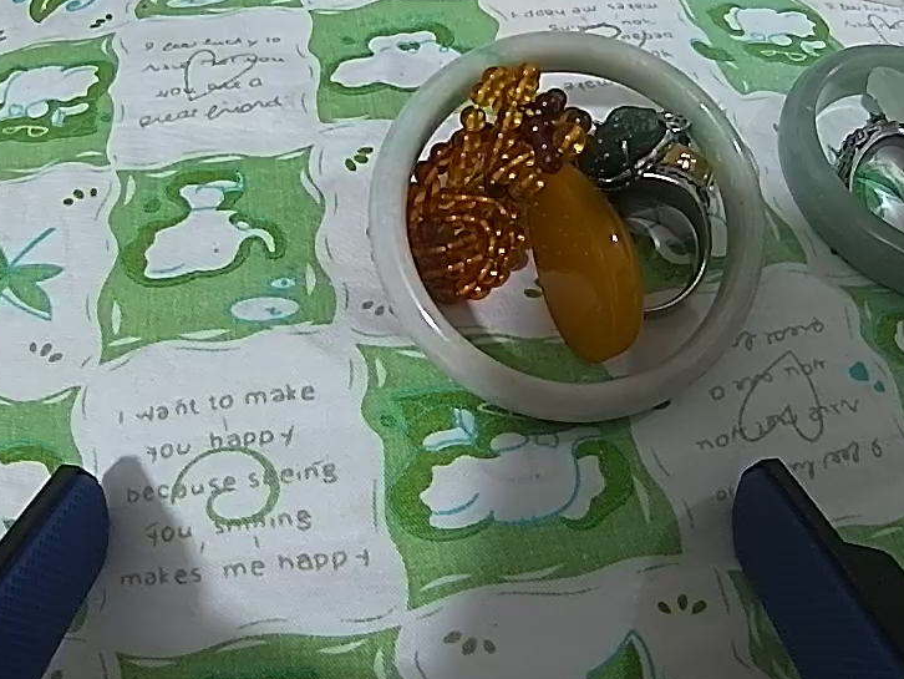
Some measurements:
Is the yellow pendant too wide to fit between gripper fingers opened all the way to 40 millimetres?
Nope.
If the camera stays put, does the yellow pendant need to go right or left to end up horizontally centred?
Left.
